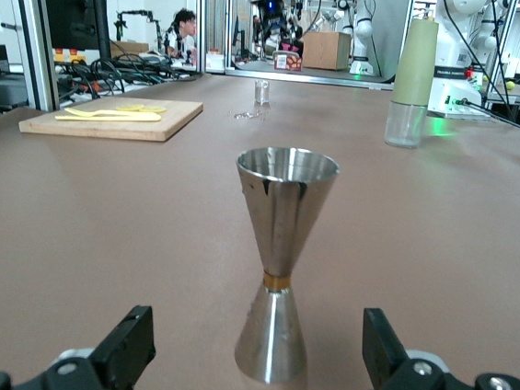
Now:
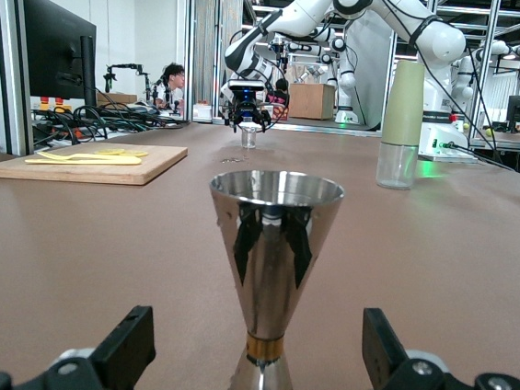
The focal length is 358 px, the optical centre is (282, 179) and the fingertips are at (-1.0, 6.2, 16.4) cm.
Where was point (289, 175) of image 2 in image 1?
[297, 151]
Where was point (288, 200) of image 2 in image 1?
[296, 172]
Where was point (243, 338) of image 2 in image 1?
[259, 276]
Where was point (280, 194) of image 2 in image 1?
[290, 166]
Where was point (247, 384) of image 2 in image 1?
[263, 307]
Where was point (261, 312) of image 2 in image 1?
[274, 258]
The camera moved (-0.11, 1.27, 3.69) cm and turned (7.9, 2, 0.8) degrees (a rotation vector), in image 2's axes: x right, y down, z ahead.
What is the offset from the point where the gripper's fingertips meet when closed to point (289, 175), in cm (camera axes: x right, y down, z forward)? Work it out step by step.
Match in image 1: (297, 151)
Lens distortion: small
Corrected for the turn = (297, 151) rotated by (-7.9, -2, -0.8) degrees = (284, 200)
Parallax in y = 200 - 175 = 25 px
Pixels from centre = 200 - 179 = 21 px
Depth = (focal length * move down - pixels from centre * move ahead) / parallax = (358 * 1.27 - 21 * 3.69) / 25 = (454.66 - 77.49) / 25 = 377.17 / 25 = 15.1 cm
Right of the camera = (x - centre x) * depth / focal length = (289 - 282) * 15.1 / 358 = 0.3 cm
Down from the camera = (y - centre y) * depth / focal length = (175 - 179) * 15.1 / 358 = -0.2 cm
Offset = (right, down, depth) - fingertips = (0.3, -0.2, 15.1) - (-1.0, 6.2, 16.4) = (1.3, -6.4, -1.3) cm
Between the fingers? no
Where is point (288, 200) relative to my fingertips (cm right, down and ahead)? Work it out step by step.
Match in image 1: (296, 172)
Lens distortion: small
Corrected for the turn = (296, 172) rotated by (-7.9, -2, -0.8) degrees = (284, 221)
Parallax in y = 221 - 200 = 21 px
Pixels from centre = 221 - 179 = 42 px
Depth = (focal length * move down - pixels from centre * move ahead) / parallax = (358 * 1.27 - 42 * 3.69) / 21 = (454.66 - 154.98) / 21 = 299.68 / 21 = 14.3 cm
Right of the camera = (x - centre x) * depth / focal length = (288 - 282) * 14.3 / 358 = 0.2 cm
Down from the camera = (y - centre y) * depth / focal length = (200 - 179) * 14.3 / 358 = 0.8 cm
Offset = (right, down, depth) - fingertips = (0.2, 0.8, 14.3) - (-1.0, 6.2, 16.4) = (1.2, -5.4, -2.1) cm
Between the fingers? no
